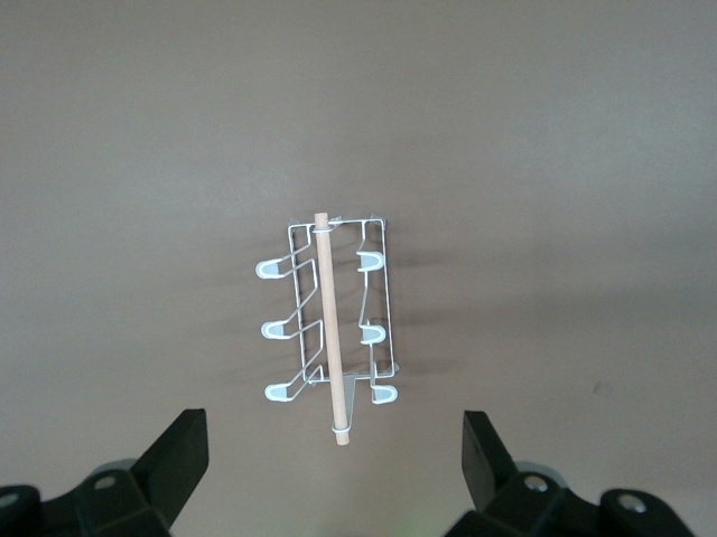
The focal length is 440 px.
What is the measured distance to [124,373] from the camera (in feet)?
2.141

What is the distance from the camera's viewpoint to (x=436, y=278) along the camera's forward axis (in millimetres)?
616

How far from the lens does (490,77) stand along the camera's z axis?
0.575 m

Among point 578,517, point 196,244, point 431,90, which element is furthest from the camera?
point 196,244

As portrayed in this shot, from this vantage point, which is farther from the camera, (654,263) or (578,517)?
(654,263)

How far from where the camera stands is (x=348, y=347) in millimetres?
634

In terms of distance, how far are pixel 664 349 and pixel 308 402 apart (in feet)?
1.720

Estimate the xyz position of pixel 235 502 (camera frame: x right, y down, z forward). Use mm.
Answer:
(-198, 362, 678)

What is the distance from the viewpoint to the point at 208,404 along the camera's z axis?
0.656m

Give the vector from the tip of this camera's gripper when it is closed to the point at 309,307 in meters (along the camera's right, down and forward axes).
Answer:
(-0.065, -0.013, 0.464)

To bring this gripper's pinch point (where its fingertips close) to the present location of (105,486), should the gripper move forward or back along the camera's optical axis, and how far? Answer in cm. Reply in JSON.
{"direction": "back", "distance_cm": 6.2}

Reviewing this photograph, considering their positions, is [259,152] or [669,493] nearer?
[259,152]

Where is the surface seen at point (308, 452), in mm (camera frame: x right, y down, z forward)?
(-82, 275, 662)

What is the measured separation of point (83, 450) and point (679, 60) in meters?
1.021

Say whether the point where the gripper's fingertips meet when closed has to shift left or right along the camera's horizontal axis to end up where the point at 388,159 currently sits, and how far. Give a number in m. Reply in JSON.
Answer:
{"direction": "right", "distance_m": 0.046}

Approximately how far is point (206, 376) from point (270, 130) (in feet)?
1.219

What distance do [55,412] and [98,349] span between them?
127mm

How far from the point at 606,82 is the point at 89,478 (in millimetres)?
679

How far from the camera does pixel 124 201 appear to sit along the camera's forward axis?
2.019 ft

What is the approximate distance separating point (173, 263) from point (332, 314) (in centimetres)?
30.7

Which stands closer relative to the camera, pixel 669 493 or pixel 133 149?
pixel 133 149

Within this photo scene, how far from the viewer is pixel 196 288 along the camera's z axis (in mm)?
630

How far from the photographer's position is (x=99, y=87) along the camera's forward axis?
1.950 ft

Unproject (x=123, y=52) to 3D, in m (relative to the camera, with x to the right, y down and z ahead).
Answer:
(-0.325, -0.302, 0.587)

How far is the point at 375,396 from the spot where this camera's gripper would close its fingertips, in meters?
0.322

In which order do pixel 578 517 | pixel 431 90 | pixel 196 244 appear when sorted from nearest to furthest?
pixel 578 517
pixel 431 90
pixel 196 244

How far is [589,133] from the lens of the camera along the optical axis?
1.905 feet
